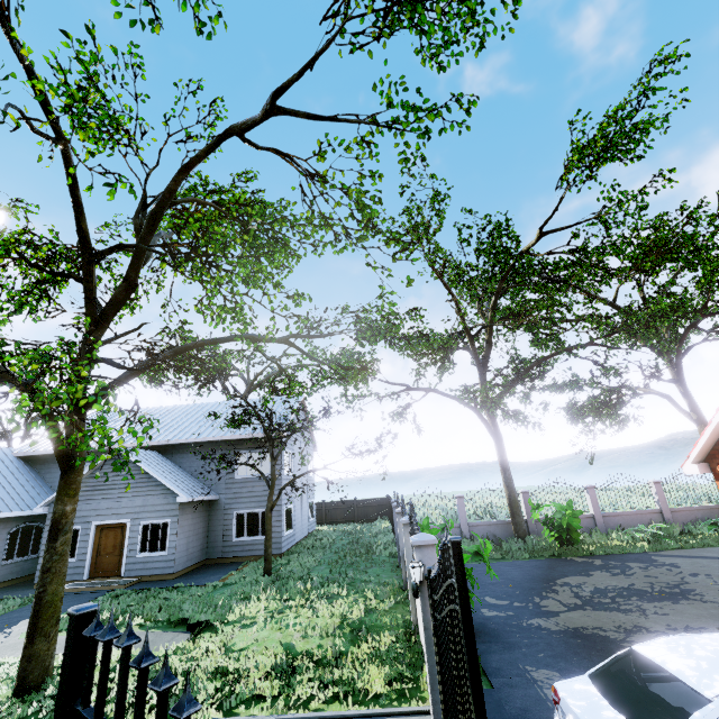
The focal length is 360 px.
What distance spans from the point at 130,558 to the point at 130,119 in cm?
1700

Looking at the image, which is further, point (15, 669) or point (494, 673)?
point (15, 669)

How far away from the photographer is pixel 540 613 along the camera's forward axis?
9.26m

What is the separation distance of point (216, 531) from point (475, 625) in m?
14.1

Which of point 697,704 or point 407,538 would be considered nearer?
point 697,704

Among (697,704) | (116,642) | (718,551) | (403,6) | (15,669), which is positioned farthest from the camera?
(718,551)

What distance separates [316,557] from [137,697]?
17.6 meters

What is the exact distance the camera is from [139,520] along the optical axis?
52.0 ft

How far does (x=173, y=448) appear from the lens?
19.8 metres

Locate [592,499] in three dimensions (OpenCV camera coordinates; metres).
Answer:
(11.71, 7.03, 18.06)

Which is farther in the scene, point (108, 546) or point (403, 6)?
point (108, 546)

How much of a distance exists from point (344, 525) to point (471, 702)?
2751cm

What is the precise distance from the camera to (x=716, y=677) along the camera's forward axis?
3.61 meters

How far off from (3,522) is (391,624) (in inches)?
729

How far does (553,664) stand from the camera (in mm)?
6828

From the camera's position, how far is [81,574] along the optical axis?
50.1 ft

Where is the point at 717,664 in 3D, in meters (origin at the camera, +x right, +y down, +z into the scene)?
(3.77, 3.21, 3.79)

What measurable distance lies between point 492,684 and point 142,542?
15.2 metres

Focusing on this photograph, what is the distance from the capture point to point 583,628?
824 cm

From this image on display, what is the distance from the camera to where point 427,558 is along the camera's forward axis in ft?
19.5

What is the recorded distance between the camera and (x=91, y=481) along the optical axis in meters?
16.5

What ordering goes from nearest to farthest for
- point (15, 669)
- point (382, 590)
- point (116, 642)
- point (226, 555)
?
1. point (116, 642)
2. point (15, 669)
3. point (382, 590)
4. point (226, 555)

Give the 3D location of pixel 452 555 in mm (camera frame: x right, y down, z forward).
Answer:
(871, 1843, 3379)
